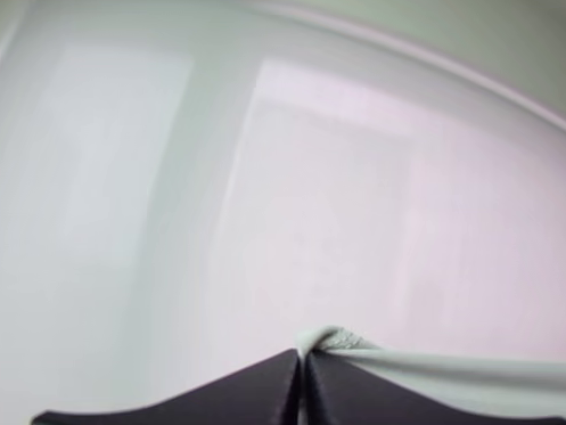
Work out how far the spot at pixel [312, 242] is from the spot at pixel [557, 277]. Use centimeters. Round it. 56
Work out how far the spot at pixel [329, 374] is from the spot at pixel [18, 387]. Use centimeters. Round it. 75
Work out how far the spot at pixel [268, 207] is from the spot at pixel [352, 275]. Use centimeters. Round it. 18
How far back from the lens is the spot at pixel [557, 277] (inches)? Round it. 28
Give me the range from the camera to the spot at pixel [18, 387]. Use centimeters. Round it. 56
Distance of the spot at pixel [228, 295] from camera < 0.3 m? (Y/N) N
